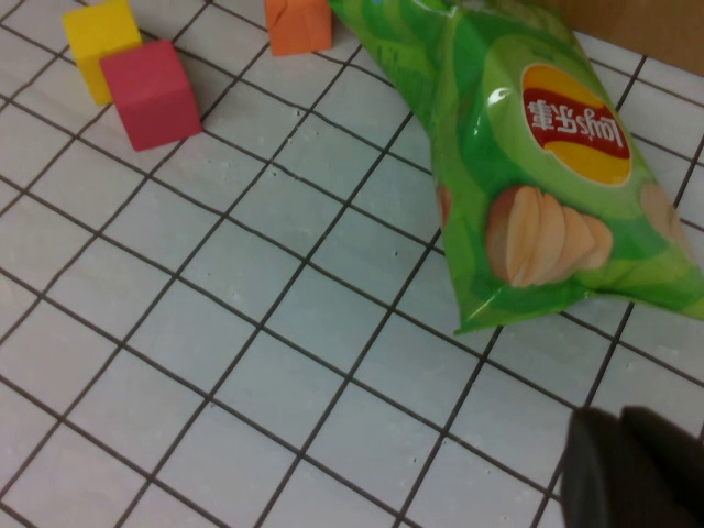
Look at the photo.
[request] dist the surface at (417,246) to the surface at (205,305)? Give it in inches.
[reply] roughly 4.1 in
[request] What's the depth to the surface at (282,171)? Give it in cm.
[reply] roughly 34.1 cm
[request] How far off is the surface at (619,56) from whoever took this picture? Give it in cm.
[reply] roughly 37.9 cm
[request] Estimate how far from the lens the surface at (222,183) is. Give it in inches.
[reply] roughly 13.3 in
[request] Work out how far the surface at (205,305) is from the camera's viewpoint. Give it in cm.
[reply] roughly 30.8 cm
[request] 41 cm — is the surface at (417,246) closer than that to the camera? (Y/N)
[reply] Y
